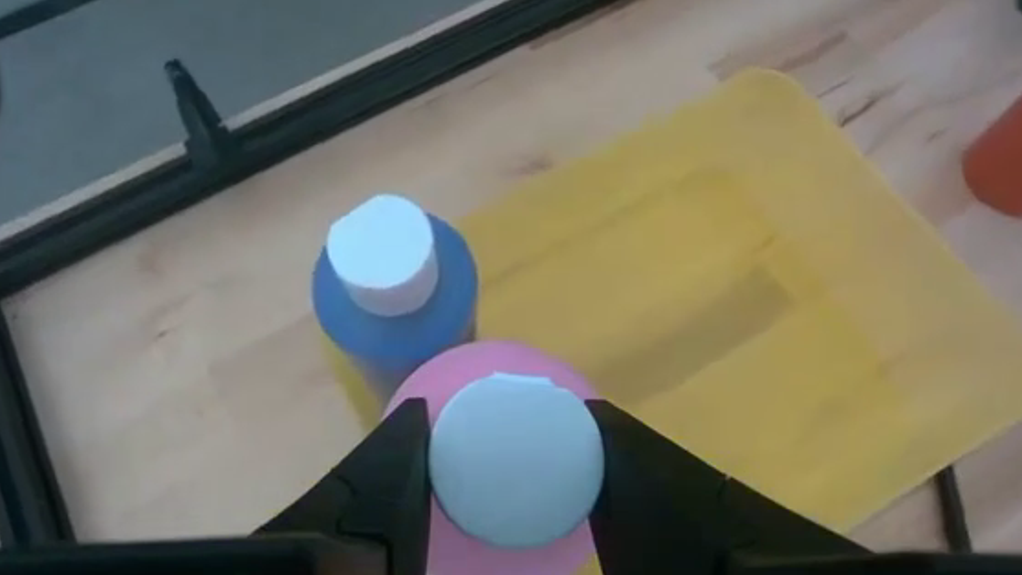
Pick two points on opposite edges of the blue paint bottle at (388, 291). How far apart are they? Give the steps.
Physical span: about 5.1 cm
Edges: (328, 336), (462, 237)
Span in pixels = sqrt((462 - 328)^2 + (336 - 237)^2) = 167 px
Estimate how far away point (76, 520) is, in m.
0.287
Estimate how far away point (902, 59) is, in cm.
36.7
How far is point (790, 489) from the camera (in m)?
0.283
